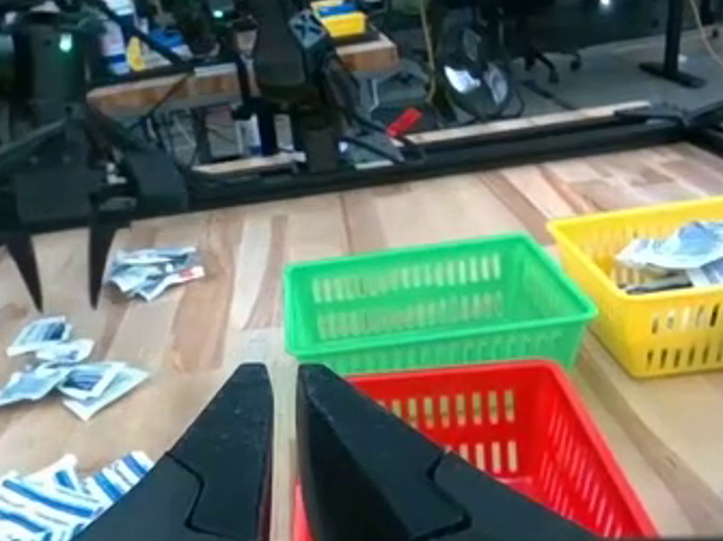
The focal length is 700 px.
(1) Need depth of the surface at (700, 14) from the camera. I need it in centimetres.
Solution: That's 517.1 cm.
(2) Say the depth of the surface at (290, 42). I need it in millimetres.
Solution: Roughly 674 mm from the viewpoint.
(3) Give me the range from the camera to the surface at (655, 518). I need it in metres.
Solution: About 0.308 m.
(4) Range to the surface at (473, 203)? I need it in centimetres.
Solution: The camera is 68.0 cm from the surface at (473, 203).
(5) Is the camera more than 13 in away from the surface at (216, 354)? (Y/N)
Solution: Y.
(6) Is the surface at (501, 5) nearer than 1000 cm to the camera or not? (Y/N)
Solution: Y.
